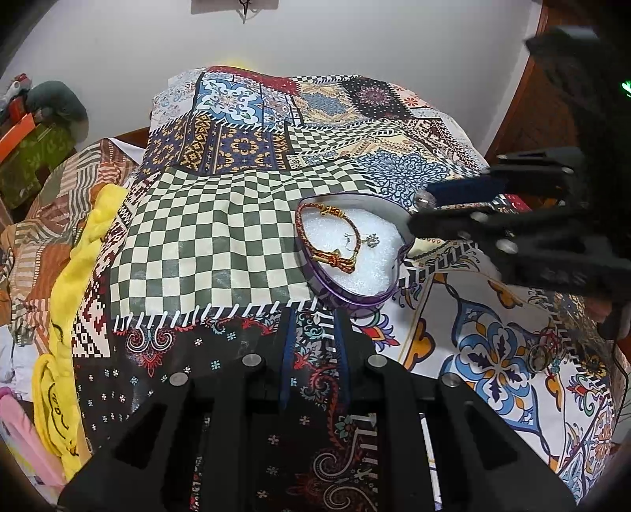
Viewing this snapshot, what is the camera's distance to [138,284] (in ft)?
0.511

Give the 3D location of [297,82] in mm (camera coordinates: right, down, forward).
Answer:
(-56, -514, 590)

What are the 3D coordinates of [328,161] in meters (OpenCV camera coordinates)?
(0.016, -0.127, 0.314)

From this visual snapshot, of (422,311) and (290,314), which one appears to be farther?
(422,311)

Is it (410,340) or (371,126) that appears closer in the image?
(410,340)

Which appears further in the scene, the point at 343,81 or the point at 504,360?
the point at 343,81

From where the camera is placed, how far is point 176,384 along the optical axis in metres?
0.062

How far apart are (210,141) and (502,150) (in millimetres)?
2223

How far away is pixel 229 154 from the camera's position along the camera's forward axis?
31.1 cm

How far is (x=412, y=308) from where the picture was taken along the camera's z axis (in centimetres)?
17.5

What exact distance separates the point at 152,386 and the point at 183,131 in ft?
1.144

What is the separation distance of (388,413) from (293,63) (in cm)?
139.8

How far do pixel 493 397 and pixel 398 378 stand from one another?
0.099 meters

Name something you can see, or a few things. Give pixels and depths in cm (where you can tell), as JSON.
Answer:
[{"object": "yellow cloth", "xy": [79, 284]}, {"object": "purple heart-shaped tin", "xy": [342, 299], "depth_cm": 16.2}, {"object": "red-and-gold cord bracelet", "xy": [316, 236]}]

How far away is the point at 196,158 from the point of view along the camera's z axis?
26.8 cm

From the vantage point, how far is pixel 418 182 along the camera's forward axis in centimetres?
27.6

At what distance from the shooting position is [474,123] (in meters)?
1.493

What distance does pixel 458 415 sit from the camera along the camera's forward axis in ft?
0.163
